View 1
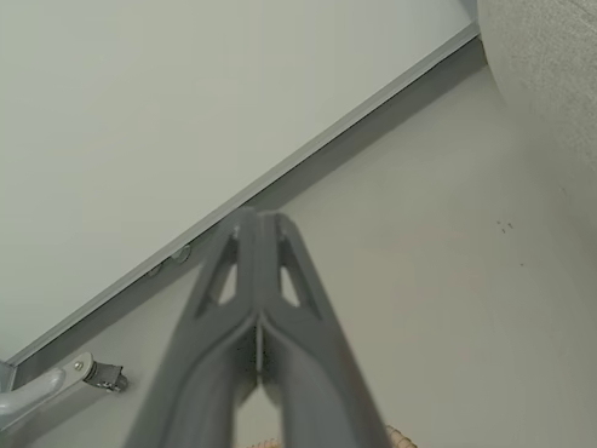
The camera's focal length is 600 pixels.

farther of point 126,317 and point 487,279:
point 126,317
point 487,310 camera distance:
62.2 centimetres
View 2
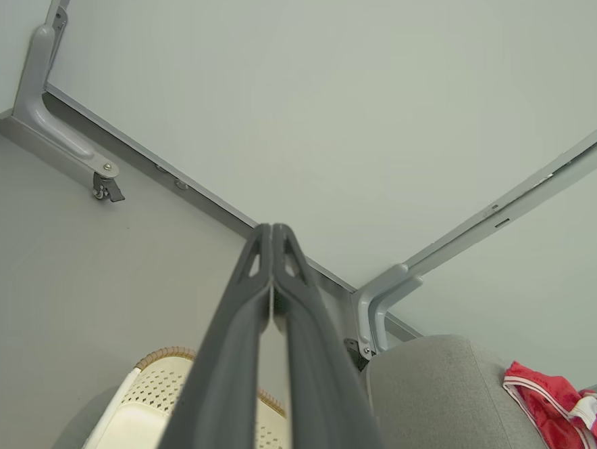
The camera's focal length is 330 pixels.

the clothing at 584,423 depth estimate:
50.2 centimetres
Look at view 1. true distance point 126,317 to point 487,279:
61.6 centimetres
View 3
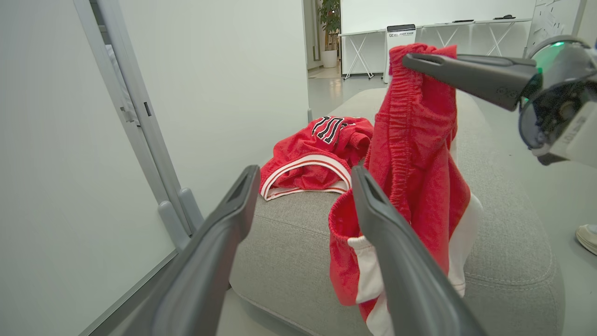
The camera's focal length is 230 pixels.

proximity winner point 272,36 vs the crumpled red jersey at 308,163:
the crumpled red jersey at 308,163
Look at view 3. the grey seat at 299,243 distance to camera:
35.4 centimetres
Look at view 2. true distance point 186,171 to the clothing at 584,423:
82.5 centimetres
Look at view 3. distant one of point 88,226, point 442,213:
point 88,226
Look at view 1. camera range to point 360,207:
80.9 centimetres
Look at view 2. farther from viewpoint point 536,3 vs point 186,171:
point 186,171
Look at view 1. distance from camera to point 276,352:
7.9 centimetres
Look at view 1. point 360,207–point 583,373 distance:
34.8 centimetres
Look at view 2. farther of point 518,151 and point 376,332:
point 376,332
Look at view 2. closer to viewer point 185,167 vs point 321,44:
point 321,44
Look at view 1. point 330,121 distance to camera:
82.3 centimetres
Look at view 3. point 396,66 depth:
17.6 centimetres
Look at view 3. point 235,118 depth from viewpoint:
83.9 centimetres
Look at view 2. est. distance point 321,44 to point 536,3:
35.7 centimetres
